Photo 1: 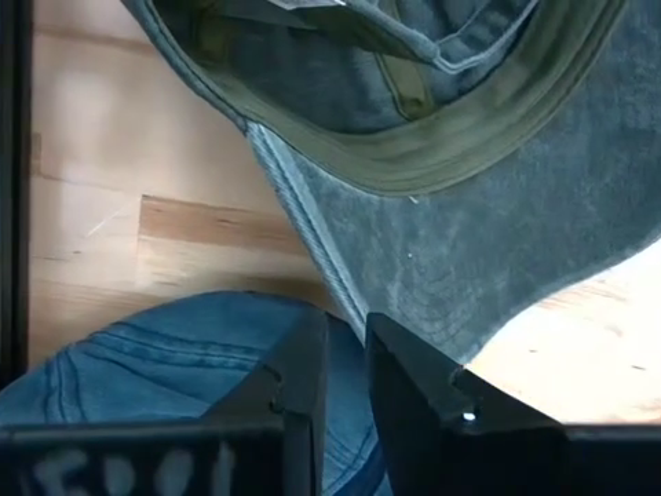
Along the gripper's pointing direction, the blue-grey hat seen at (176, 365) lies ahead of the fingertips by 2.5 in.
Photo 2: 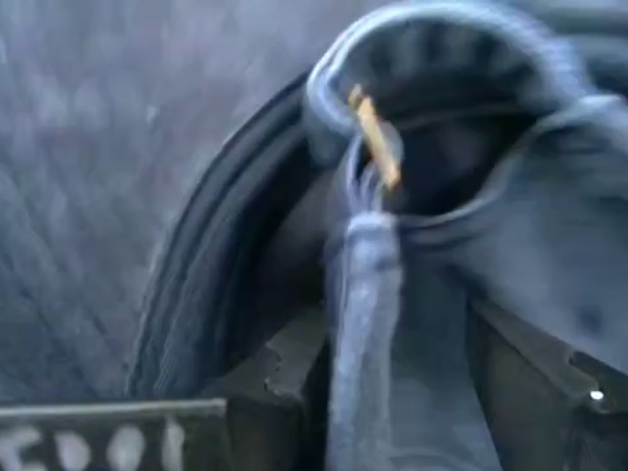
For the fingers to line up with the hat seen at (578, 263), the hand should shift 2.2 in to the right.
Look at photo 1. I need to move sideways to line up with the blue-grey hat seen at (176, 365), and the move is 2.6 in to the left.
